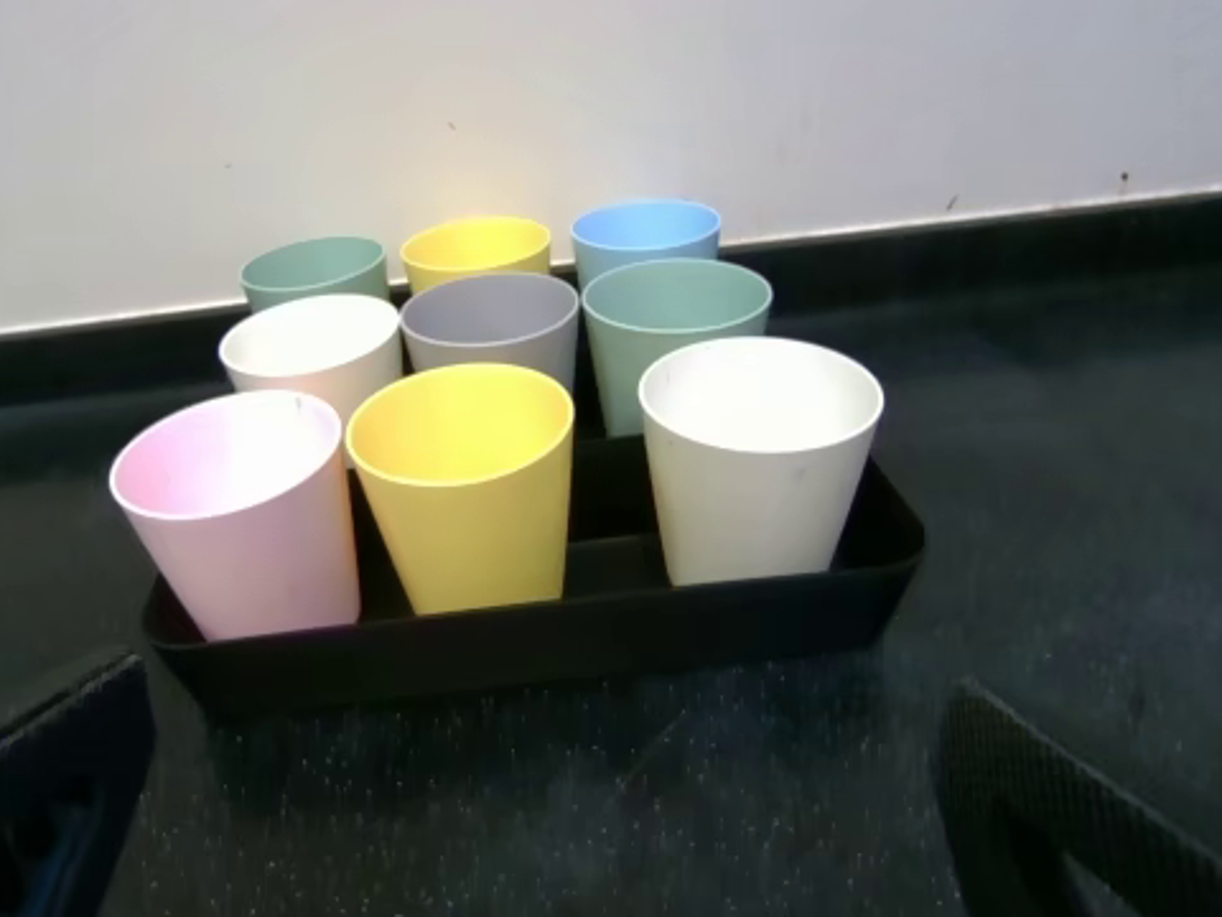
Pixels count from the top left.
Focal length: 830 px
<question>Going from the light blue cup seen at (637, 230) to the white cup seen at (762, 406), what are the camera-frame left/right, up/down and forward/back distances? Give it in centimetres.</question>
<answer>right by 2.4 / down by 9.8 / back by 12.5</answer>
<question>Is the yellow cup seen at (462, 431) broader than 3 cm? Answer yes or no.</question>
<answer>yes</answer>
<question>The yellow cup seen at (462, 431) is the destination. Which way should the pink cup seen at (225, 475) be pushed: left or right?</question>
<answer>right</answer>
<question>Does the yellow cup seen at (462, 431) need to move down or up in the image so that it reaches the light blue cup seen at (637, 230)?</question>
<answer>up</answer>
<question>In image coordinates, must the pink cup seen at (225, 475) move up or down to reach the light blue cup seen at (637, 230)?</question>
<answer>up</answer>
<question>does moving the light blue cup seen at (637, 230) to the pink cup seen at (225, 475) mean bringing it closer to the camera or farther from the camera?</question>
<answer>closer</answer>
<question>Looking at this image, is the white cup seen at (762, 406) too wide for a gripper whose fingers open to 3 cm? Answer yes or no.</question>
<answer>yes</answer>
